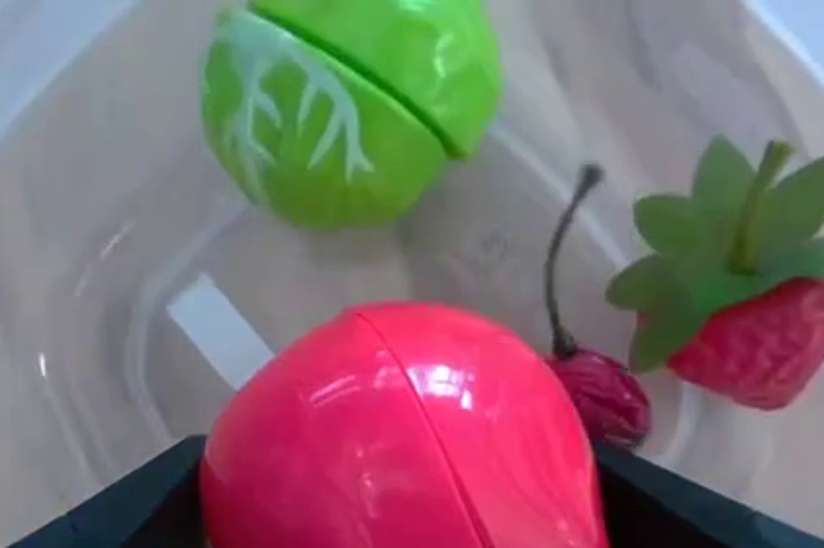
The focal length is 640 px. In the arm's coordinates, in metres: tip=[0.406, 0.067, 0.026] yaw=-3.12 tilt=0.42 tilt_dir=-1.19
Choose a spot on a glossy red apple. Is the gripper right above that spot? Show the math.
Glossy red apple: at (406, 500)
Going straight down, the gripper lands at: (398, 463)
Gap right in the image ≈ 0.003 m
Gap up in the image ≈ 0.001 m
Image right, in the arm's axes = (cos(yaw), sin(yaw)) = (cos(-3.12), sin(-3.12)) = (-1.000, -0.022)
Image up, in the arm's axes = (-sin(yaw), cos(yaw)) = (0.022, -1.000)
Move = gap right × image right + gap up × image up = 0.003 × (-1.000, -0.022) + 0.001 × (0.022, -1.000) = (-0.003, -0.001) m
Target = tip + move = (0.406, 0.067) + (-0.003, -0.001) = (0.403, 0.066) m
Length of the move = √((-0.003)² + (-0.001)²) = 0.003 m
Lined up (within 0.02 m)? 0.003 < 0.02, so yes
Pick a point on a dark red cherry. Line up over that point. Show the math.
Dark red cherry: at (601, 394)
Going straight down, the gripper lands at: (398, 463)
Gap right in the image ≈ 0.037 m
Gap up in the image ≈ 0.011 m
Image right, in the arm's axes = (cos(yaw), sin(yaw)) = (cos(-3.12), sin(-3.12)) = (-1.000, -0.022)
Image up, in the arm's axes = (-sin(yaw), cos(yaw)) = (0.022, -1.000)
Move = gap right × image right + gap up × image up = 0.037 × (-1.000, -0.022) + 0.011 × (0.022, -1.000) = (-0.037, -0.012) m
Target = tip + move = (0.406, 0.067) + (-0.037, -0.012) = (0.369, 0.055) m
Length of the move = √((-0.037)² + (-0.012)²) = 0.039 m
Lined up before moving (within 0.02 m)? 0.039 ≥ 0.02, so no
